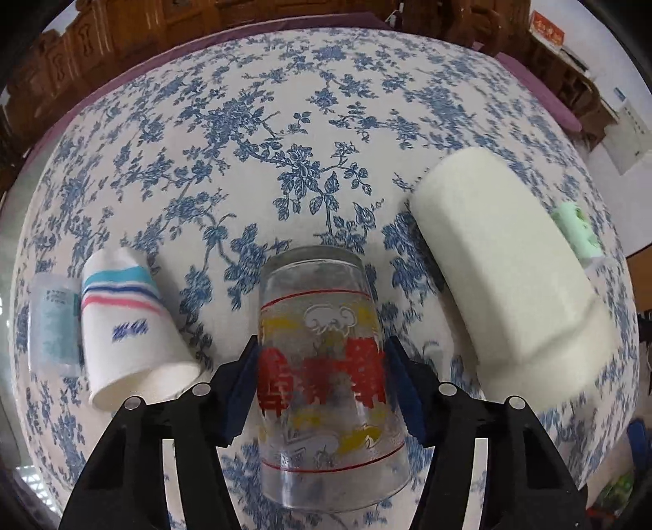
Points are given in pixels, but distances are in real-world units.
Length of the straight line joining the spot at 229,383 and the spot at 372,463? ~6.1cm
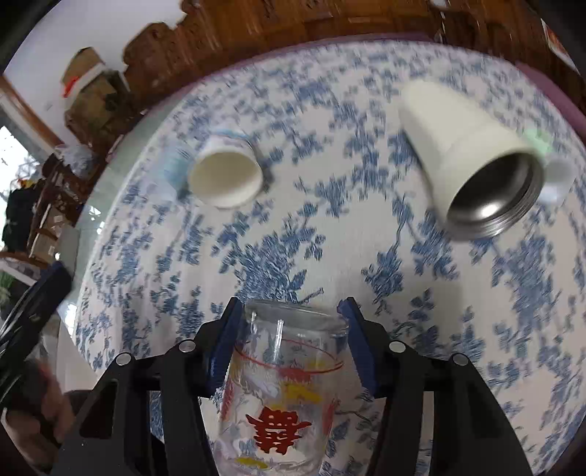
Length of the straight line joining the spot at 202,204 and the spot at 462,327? ~28.6cm
